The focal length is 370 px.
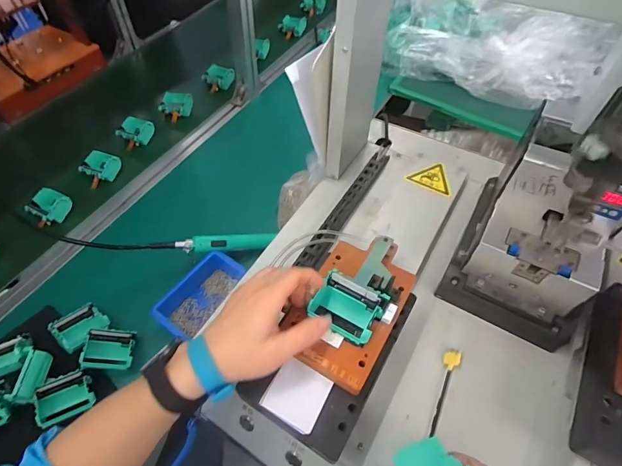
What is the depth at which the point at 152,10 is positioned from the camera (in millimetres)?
1157

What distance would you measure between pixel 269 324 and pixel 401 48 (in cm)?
94.5

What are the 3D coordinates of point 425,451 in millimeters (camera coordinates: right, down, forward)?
(101, 196, 341)

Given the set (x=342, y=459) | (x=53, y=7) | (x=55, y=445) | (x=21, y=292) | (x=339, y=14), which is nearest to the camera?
(x=55, y=445)

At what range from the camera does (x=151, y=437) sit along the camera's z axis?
1.159ft

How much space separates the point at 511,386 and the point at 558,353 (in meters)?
0.08

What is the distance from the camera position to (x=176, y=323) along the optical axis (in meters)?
0.60

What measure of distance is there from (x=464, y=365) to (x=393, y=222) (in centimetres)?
21.6

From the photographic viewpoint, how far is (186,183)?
0.79m

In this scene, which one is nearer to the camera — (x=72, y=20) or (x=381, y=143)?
(x=381, y=143)

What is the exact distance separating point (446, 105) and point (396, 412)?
34.29 inches

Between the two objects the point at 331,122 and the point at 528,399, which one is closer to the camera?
the point at 528,399

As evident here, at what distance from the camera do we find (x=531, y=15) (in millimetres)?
1030

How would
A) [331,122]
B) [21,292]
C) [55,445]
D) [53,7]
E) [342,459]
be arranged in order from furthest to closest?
1. [53,7]
2. [21,292]
3. [331,122]
4. [342,459]
5. [55,445]

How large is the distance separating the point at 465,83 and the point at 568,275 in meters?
0.76

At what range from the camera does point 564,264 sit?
0.42 m

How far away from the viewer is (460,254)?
0.50m

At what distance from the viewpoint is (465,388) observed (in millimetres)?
450

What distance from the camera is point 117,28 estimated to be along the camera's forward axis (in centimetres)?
106.4

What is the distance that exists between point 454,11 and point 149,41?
3.068 ft

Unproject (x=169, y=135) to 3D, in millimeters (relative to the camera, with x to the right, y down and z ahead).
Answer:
(-373, -255, 946)

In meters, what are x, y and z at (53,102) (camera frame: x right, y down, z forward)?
(-0.708, -0.359, 0.967)

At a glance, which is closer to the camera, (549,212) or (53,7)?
(549,212)
